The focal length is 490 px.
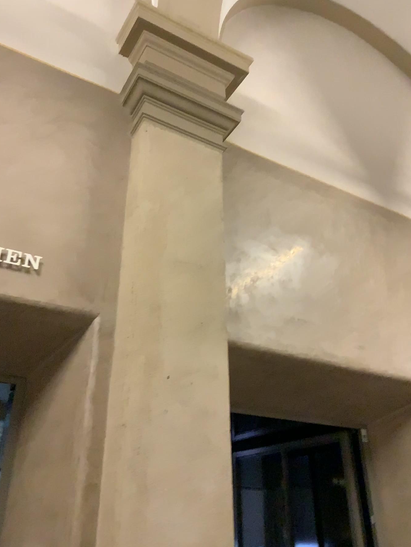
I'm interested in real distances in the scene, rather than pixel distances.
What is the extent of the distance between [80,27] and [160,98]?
80 cm

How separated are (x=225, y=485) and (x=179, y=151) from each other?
5.93 feet

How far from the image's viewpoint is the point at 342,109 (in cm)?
450

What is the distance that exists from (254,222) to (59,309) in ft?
4.85

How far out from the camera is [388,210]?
4174mm

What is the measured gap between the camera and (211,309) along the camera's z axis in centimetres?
252

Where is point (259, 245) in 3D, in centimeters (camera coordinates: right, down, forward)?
(35, -18, 317)

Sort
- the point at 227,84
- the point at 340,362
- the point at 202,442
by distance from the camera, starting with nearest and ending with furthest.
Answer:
the point at 202,442 < the point at 340,362 < the point at 227,84

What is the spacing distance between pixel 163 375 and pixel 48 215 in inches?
38.7

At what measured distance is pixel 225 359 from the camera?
2.46 metres

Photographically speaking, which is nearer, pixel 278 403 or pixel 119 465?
pixel 119 465

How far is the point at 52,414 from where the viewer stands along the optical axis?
227 centimetres

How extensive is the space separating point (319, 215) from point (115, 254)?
1.75m

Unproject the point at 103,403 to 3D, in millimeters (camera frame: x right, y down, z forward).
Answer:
(-456, 581, 2202)

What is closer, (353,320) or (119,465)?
(119,465)

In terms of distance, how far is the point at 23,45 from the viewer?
110 inches

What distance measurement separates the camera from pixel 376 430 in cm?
368

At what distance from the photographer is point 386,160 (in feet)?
14.8

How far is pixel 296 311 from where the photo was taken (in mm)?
3090

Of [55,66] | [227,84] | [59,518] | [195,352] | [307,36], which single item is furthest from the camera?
[307,36]

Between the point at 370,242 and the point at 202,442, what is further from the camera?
the point at 370,242

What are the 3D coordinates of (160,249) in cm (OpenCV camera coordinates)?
(-23, -12, 250)

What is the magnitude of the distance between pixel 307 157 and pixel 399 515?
2.67 metres
